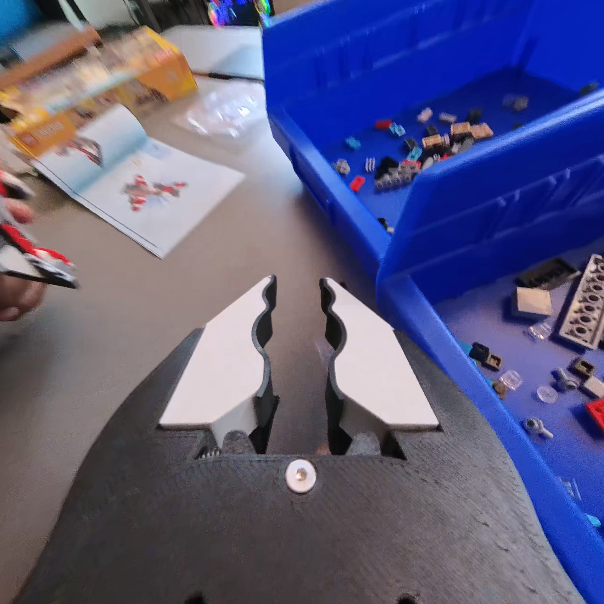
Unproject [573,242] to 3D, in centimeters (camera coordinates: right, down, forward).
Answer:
(17.3, -3.8, 16.1)

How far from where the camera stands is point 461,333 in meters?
0.158

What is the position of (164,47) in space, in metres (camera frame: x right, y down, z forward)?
(-0.211, -0.393, 0.390)

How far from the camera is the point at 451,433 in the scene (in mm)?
63

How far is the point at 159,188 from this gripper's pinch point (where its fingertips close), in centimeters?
25.0

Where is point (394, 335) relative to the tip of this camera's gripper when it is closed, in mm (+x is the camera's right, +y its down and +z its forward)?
(36, 27, -60)

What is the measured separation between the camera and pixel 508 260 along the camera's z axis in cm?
15.3

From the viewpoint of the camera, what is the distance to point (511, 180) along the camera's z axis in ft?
0.336

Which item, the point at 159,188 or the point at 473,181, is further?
the point at 159,188

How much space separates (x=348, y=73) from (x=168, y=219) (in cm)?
22.4

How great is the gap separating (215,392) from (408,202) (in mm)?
96

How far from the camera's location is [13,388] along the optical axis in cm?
20.5

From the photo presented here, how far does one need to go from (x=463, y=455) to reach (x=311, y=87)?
291mm

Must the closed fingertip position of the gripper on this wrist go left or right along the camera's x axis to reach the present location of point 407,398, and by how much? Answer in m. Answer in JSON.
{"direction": "right", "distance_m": 0.031}

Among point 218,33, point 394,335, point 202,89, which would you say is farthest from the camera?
point 218,33

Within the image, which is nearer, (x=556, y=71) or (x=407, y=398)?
(x=407, y=398)

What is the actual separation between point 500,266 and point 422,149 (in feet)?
0.502

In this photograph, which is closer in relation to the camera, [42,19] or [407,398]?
[407,398]

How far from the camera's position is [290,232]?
0.230m

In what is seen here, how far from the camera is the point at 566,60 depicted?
0.241 metres

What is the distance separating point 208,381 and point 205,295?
0.504 ft

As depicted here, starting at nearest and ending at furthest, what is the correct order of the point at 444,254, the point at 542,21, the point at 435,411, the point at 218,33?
the point at 435,411 < the point at 444,254 < the point at 542,21 < the point at 218,33

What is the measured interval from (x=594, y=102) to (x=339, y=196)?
0.363 ft

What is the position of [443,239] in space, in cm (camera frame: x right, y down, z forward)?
(6.6, -2.9, 11.8)

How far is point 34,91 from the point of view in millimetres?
398

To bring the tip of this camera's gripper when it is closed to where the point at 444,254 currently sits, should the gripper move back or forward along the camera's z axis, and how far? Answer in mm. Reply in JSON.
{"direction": "back", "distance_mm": 24}

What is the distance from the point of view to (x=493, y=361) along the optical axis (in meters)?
0.146
